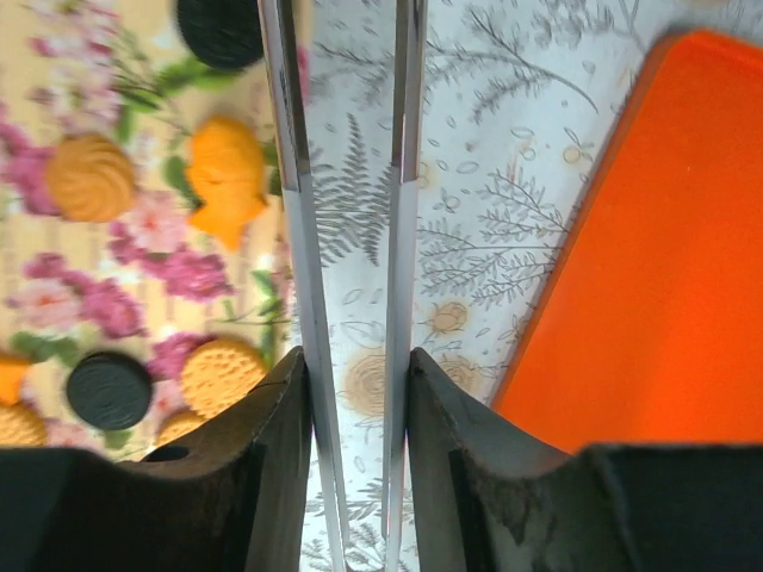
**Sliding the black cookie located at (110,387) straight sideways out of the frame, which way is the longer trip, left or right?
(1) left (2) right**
2

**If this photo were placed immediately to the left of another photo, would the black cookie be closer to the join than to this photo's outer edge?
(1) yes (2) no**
2

